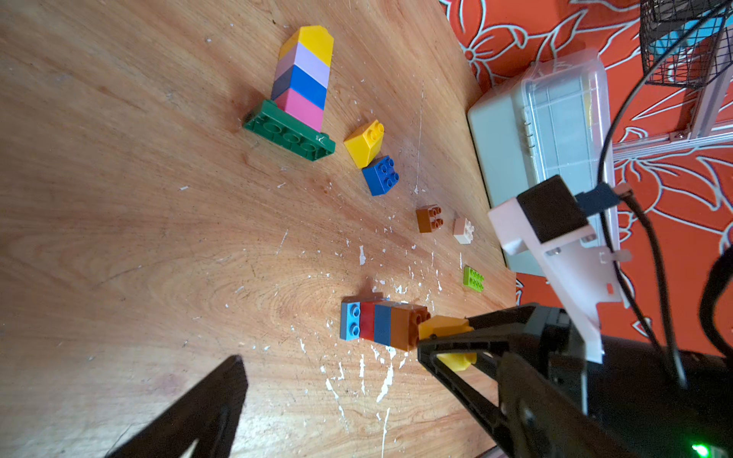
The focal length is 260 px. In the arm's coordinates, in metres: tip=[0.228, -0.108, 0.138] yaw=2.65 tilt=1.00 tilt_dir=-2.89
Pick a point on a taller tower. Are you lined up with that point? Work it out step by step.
Taller tower: pixel (304, 80)
Spot straight below the gripper: (233, 317)
Offset right in the picture ≈ 0.029 m
Offset up in the picture ≈ 0.166 m
Picture right, in the arm's axes = (cos(yaw), sin(yaw)) = (cos(2.65), sin(2.65)) = (-0.882, 0.472)
Picture up, in the arm's axes = (-sin(yaw), cos(yaw)) = (-0.472, -0.882)
Move = offset right × picture right + offset up × picture up = 0.029 × (-0.882, 0.472) + 0.166 × (-0.472, -0.882) = (-0.104, -0.133) m
Target = tip + move = (0.228, -0.108) + (-0.104, -0.133) = (0.124, -0.241) m
Distance to move = √((-0.104)² + (-0.133)²) = 0.169 m
Lined up (within 0.02 m)? 0.169 ≥ 0.02, so no
